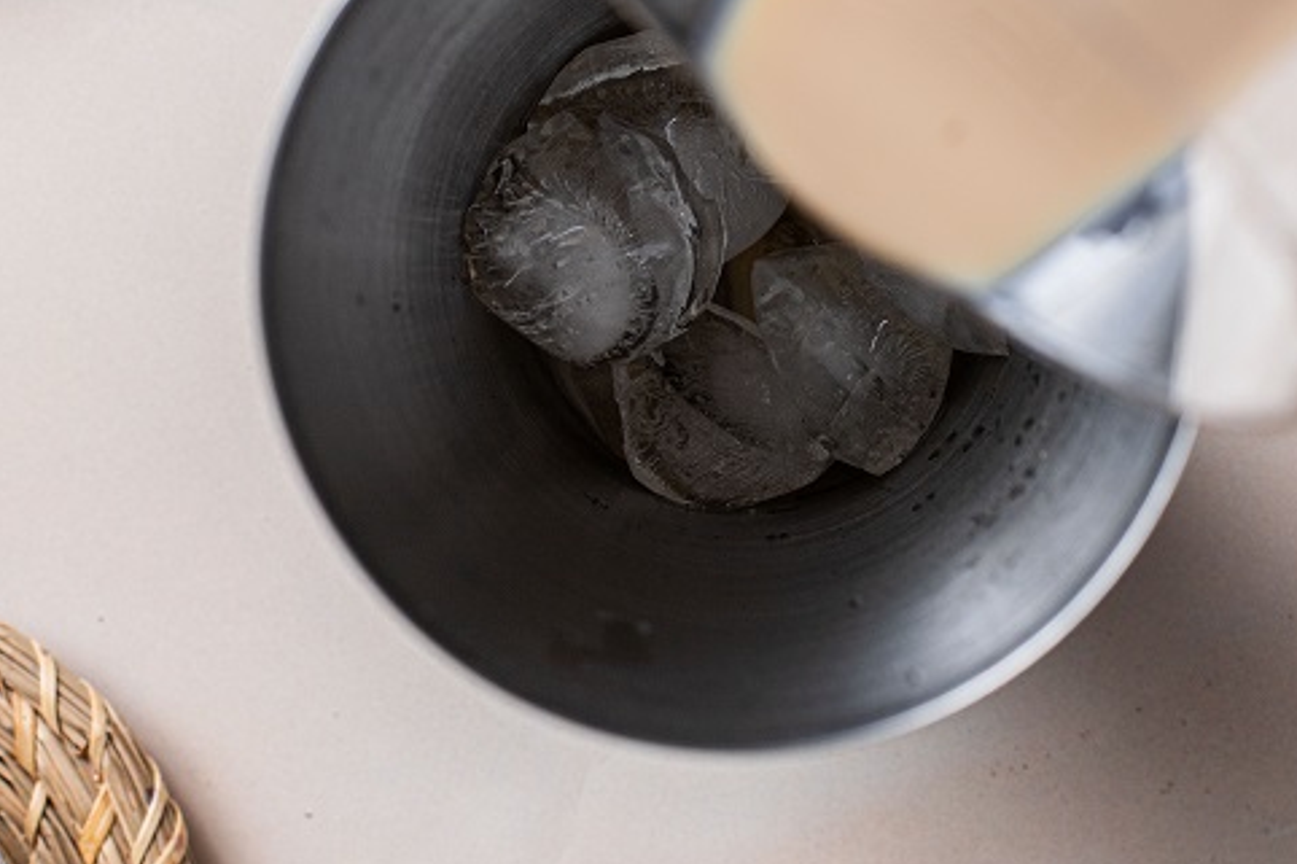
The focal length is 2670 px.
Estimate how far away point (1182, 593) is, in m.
0.346
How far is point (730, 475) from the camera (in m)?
0.328
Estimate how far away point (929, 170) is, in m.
0.224
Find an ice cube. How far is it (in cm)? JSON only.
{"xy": [585, 240], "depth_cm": 32.2}
